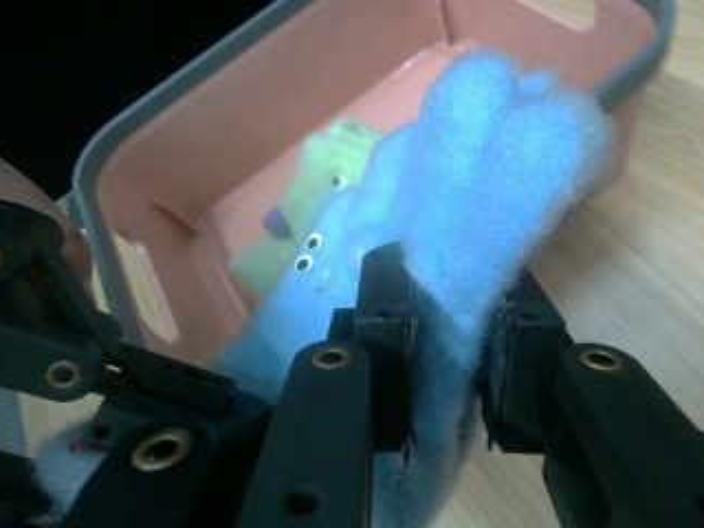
For the log: distance between the point at [58, 333] and the point at [661, 366] (cm)? Number only.
Answer:
22.0
For this image, determine the depth of the point at [623, 102]. Use cm. Number only.
Answer:
18.0
Where along the depth axis is the point at [661, 366], counting from the camera (cm)? Number only.
Answer:
19.9
